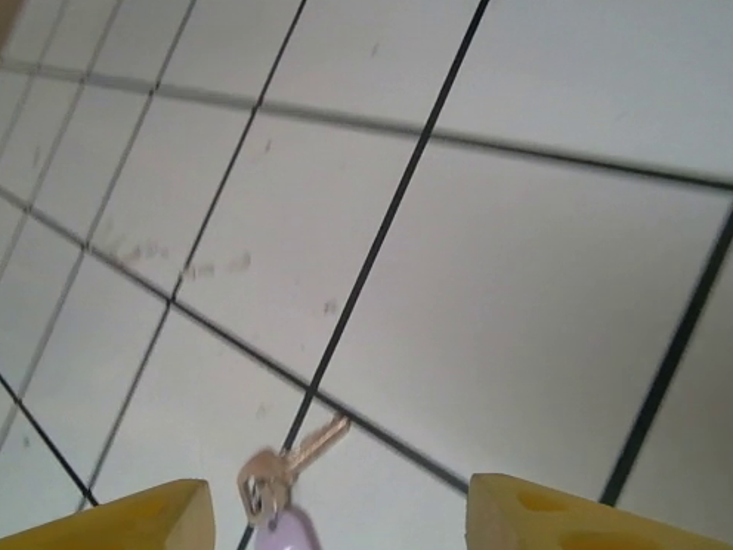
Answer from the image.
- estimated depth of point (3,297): 378 mm
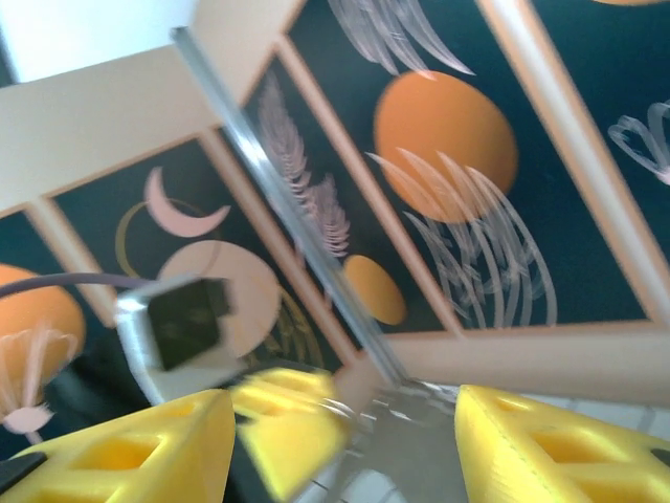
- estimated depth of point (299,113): 777 mm
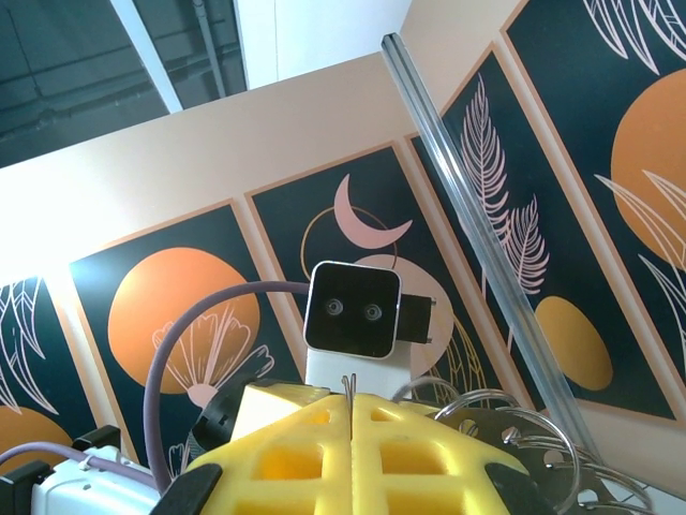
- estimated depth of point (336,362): 207 mm
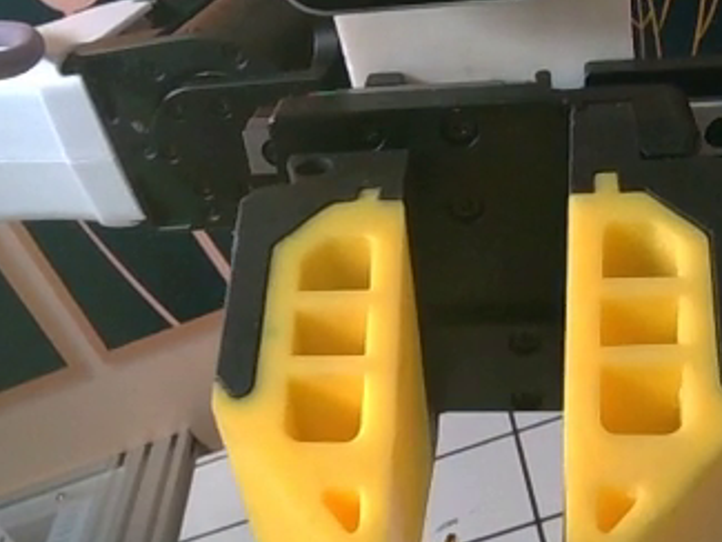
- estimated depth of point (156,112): 245 mm
